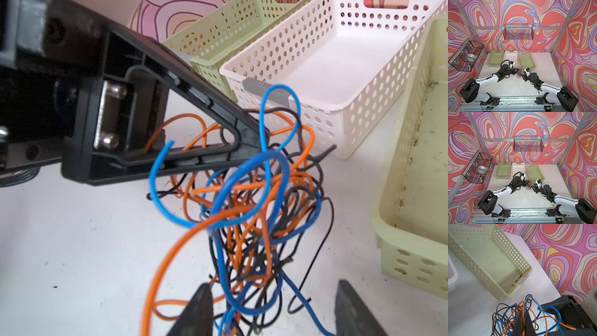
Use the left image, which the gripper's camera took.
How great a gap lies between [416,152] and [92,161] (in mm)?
298

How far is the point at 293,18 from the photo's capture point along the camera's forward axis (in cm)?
41.5

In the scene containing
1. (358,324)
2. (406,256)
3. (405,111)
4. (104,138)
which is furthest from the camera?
(405,111)

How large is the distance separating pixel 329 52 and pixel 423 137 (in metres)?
0.250

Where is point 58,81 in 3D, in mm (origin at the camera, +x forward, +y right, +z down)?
(125, -68, -36)

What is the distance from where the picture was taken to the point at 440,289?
0.172 metres

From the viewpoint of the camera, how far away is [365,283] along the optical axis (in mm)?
212

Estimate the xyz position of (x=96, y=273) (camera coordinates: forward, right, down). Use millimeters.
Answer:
(340, -138, 108)

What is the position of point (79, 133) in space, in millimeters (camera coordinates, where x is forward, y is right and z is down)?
(124, -59, -14)

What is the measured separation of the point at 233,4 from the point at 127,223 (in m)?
0.498

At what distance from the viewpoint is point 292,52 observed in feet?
1.432

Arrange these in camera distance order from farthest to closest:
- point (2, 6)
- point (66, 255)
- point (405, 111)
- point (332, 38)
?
point (332, 38), point (66, 255), point (405, 111), point (2, 6)

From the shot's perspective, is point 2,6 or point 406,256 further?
point 406,256

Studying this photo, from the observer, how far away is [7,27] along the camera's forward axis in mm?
97

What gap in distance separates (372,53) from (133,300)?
1.522ft

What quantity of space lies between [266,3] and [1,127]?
639 mm

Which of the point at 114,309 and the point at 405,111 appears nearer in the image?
the point at 405,111

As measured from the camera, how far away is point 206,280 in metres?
0.277

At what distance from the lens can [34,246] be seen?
415 millimetres

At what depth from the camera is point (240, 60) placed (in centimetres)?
38.9

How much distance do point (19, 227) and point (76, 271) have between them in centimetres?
16.6

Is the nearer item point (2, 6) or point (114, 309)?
point (2, 6)

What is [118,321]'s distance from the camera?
11.41 inches
